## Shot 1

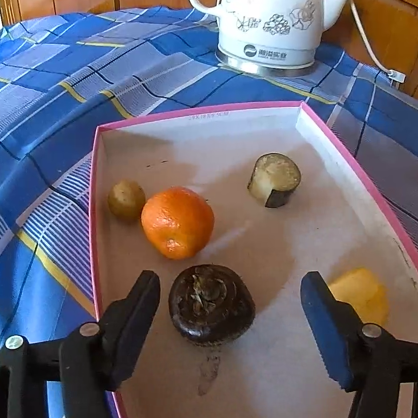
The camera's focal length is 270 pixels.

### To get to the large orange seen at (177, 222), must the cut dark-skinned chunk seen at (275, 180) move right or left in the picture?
left

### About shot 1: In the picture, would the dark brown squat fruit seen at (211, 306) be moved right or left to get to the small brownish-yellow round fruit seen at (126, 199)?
left

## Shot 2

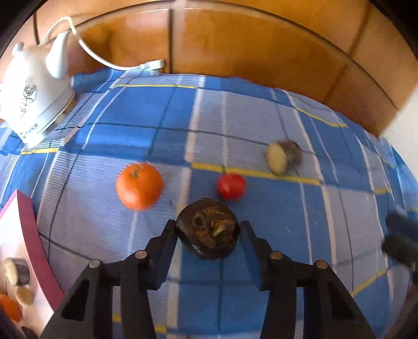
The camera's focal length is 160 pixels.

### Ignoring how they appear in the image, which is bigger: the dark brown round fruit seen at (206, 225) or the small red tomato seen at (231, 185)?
the dark brown round fruit

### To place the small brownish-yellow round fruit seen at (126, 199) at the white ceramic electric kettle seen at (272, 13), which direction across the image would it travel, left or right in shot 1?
right

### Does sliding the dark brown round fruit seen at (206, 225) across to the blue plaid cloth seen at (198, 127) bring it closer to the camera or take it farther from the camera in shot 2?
farther

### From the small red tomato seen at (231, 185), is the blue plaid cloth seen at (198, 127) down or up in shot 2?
up

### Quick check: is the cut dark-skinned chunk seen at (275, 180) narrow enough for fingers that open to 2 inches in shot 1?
yep

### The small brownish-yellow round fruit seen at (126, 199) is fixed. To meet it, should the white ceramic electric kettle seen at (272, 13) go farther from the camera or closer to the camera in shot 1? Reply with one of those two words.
closer

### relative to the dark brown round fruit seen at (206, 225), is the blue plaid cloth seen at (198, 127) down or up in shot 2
up

